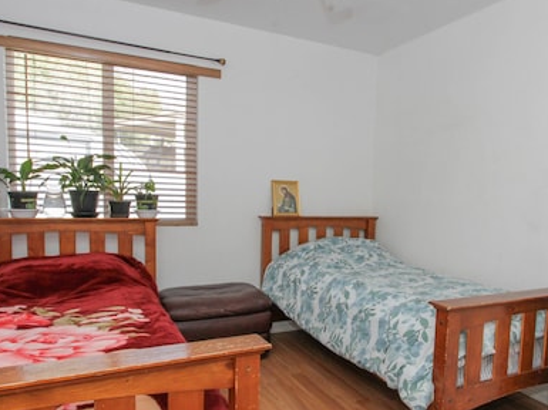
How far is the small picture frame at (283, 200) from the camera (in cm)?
329.1
